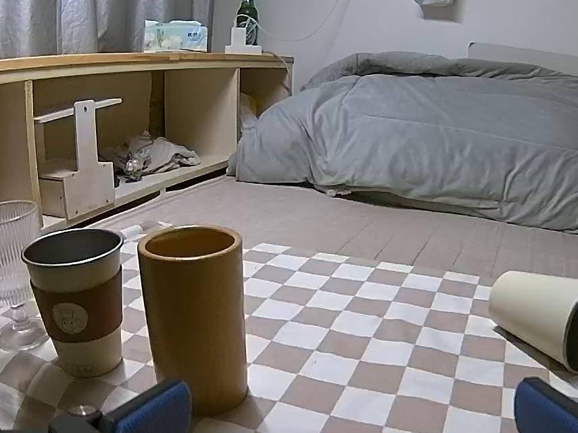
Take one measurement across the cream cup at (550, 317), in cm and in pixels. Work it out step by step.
Actual size ≈ 7.0 cm
Opposite edges: (547, 357), (554, 276)
Size in pixels = sqrt((554 - 547)^2 + (357 - 276)^2) = 81 px
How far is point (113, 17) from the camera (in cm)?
114.5
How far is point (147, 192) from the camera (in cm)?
99.4
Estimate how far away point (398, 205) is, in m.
1.173
